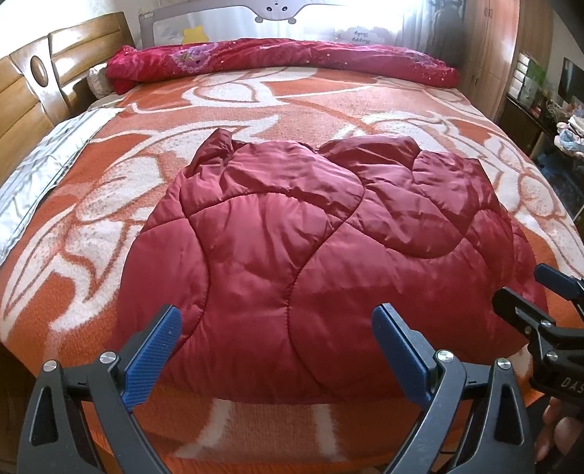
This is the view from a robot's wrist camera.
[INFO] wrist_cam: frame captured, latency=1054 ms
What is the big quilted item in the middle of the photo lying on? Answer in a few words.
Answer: An orange and cream patterned cover
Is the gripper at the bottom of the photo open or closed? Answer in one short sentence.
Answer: The gripper is open.
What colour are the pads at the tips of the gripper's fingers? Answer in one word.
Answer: Blue
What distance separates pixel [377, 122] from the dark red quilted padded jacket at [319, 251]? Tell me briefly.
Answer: Straight-line distance, pixel [377, 122] to the dark red quilted padded jacket at [319, 251]: 50.8 cm.
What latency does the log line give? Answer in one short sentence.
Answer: The log line gives a latency of 1054 ms.
